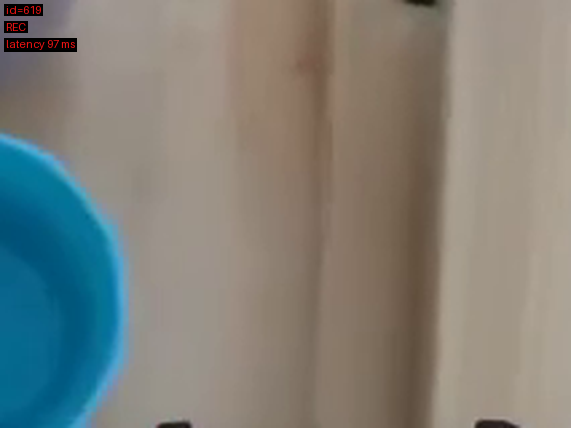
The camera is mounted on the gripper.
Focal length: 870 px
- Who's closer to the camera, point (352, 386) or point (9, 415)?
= point (9, 415)
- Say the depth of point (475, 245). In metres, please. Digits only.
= 0.301
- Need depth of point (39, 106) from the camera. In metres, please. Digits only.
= 0.308
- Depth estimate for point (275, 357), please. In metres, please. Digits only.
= 0.317
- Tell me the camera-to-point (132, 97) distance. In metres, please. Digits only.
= 0.319
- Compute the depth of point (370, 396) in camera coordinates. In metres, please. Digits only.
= 0.324
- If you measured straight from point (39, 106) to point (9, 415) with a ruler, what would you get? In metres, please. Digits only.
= 0.108
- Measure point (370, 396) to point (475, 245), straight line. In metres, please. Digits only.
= 0.071
